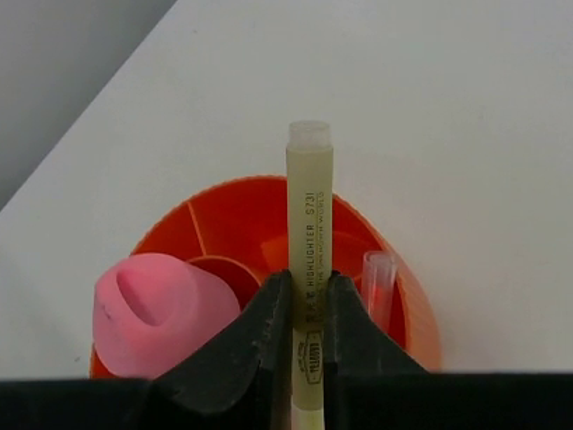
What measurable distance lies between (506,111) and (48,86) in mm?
438

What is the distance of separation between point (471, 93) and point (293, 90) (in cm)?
12.3

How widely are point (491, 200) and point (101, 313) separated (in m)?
0.212

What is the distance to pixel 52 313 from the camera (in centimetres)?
40.7

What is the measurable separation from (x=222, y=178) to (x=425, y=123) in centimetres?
14.2

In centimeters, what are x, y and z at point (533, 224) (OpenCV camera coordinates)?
(13.2, 0.5, 28.1)

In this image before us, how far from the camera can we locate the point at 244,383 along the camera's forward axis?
80 millimetres

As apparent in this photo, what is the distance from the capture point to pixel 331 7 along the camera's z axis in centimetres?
39.5

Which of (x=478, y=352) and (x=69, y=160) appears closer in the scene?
(x=478, y=352)

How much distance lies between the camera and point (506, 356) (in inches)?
10.41

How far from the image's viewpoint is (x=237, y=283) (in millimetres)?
213

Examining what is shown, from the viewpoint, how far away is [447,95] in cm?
33.0

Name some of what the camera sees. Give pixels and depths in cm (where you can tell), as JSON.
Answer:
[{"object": "pale highlighter", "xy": [308, 193], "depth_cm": 13.8}, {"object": "orange bowl", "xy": [420, 327]}]

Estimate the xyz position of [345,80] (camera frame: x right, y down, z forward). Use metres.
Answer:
(0.040, -0.090, 0.368)

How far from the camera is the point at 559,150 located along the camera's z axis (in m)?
0.289

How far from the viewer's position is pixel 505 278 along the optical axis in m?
0.278

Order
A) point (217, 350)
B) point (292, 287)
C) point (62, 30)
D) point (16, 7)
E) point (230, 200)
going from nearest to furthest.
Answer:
1. point (217, 350)
2. point (292, 287)
3. point (230, 200)
4. point (16, 7)
5. point (62, 30)
